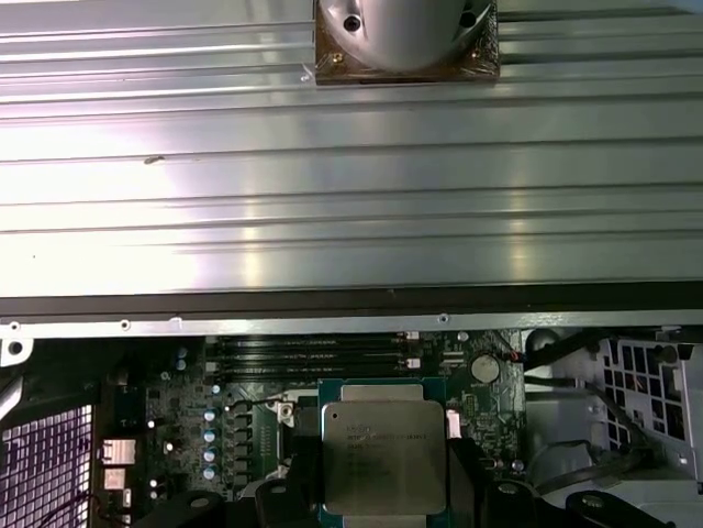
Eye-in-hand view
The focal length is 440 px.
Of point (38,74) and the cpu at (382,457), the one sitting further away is point (38,74).
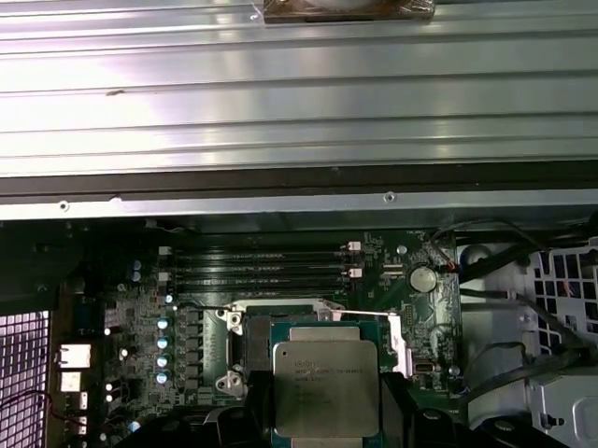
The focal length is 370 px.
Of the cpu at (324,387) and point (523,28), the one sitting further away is point (523,28).
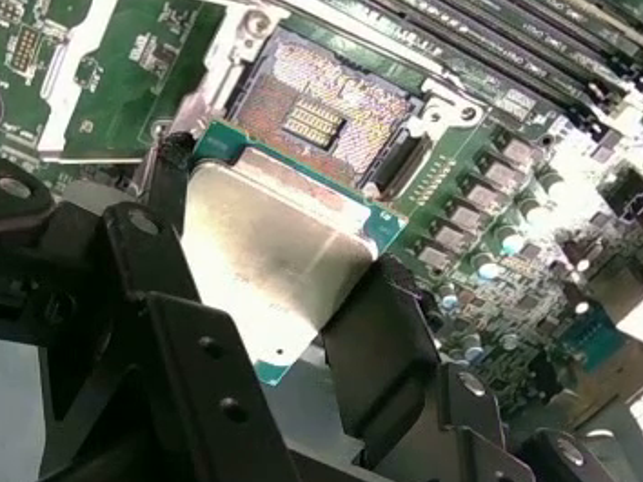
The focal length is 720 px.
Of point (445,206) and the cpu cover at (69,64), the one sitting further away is point (445,206).
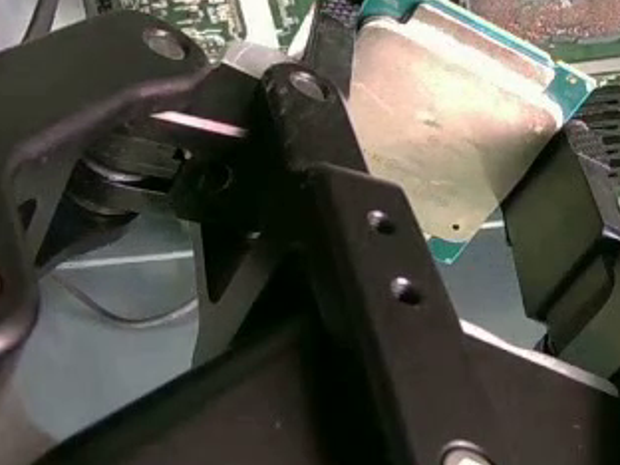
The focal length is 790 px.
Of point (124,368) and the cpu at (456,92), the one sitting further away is point (124,368).
